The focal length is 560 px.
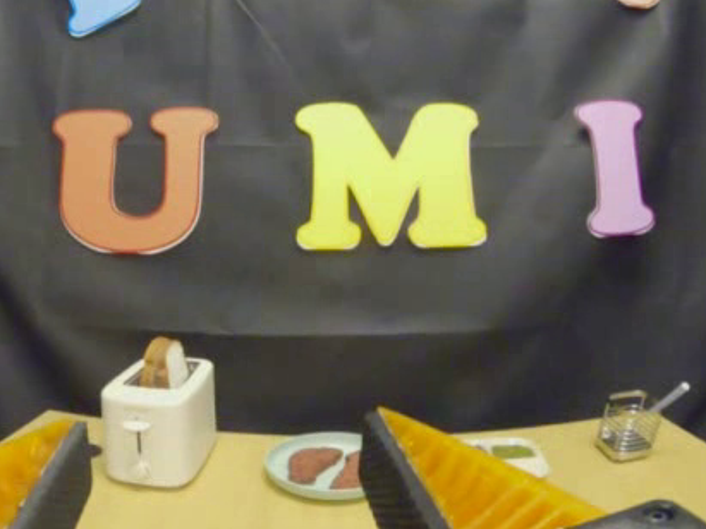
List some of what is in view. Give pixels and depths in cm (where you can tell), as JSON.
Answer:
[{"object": "white toaster", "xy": [160, 423], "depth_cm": 65.0}, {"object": "stick", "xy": [672, 395], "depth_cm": 71.6}, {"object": "small white dish", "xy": [521, 456]}]

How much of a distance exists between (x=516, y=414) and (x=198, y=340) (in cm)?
63.1

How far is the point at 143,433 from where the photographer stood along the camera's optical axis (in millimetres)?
648

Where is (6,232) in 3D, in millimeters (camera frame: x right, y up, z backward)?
(-655, 59, -926)

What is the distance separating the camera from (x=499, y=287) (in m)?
1.04

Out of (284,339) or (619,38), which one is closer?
(284,339)

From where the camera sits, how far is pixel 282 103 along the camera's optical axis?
1.03m

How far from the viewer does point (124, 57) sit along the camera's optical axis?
999 mm

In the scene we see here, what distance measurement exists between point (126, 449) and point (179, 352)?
0.18m

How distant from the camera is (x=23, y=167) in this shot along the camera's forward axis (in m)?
0.94

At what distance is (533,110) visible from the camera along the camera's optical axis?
3.559 feet

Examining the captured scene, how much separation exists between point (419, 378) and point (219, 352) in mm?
366

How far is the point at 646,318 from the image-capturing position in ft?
3.55

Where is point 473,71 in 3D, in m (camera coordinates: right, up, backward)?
(0.265, 0.443, -1.086)

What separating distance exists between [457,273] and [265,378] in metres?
0.41

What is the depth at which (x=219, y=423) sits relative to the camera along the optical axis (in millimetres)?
959
